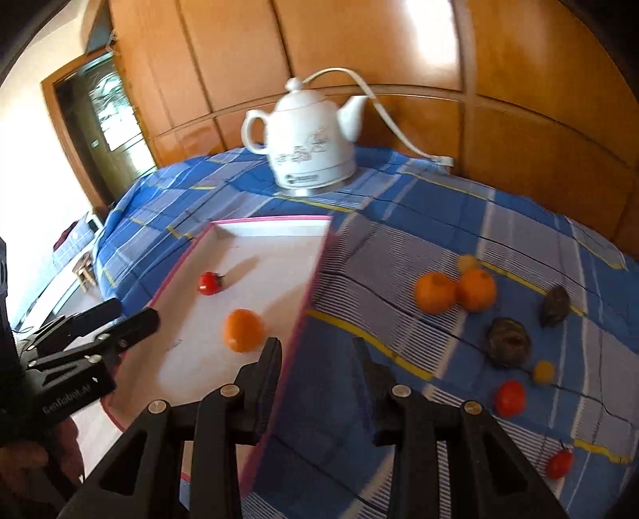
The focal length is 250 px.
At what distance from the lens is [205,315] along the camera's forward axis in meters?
0.254

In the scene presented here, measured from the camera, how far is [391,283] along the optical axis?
9.43 inches

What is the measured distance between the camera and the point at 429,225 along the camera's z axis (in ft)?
0.945

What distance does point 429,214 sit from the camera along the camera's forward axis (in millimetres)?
302

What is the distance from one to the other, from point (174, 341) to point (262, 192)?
310 millimetres

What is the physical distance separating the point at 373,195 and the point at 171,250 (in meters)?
0.323

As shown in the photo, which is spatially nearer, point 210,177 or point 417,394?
point 417,394

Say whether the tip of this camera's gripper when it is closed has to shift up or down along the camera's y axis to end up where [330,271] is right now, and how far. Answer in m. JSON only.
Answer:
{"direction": "up", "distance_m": 0.044}

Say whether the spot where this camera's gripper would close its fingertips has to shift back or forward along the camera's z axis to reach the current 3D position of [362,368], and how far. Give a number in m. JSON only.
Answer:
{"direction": "back", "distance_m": 0.038}

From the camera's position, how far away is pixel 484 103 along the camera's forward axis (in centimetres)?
25.8

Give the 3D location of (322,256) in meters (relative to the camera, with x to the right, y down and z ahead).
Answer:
(0.008, -0.023, 0.250)

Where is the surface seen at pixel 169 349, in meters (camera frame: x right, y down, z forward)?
(-0.162, 0.078, 0.231)

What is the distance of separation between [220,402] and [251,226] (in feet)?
0.947

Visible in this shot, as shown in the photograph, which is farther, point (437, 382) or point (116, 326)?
point (437, 382)

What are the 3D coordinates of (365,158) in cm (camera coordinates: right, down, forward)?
(10.5, -24.7, 45.5)

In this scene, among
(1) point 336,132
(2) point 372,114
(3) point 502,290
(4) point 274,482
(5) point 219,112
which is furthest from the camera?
(5) point 219,112

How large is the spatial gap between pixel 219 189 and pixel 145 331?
0.397m

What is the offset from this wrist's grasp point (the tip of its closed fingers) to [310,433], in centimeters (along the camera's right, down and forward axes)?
(-0.4, 7.8, 2.7)

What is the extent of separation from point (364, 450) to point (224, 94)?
863 millimetres

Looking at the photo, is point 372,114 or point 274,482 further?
point 372,114

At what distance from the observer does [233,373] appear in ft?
0.659

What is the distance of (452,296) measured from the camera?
189 millimetres

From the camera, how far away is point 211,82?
541 mm

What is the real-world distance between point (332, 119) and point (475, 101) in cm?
25.8

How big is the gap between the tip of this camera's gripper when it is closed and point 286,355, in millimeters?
59

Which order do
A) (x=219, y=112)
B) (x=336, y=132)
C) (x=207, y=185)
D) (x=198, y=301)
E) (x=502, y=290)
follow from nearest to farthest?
(x=502, y=290)
(x=198, y=301)
(x=336, y=132)
(x=207, y=185)
(x=219, y=112)

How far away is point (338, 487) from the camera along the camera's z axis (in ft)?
0.408
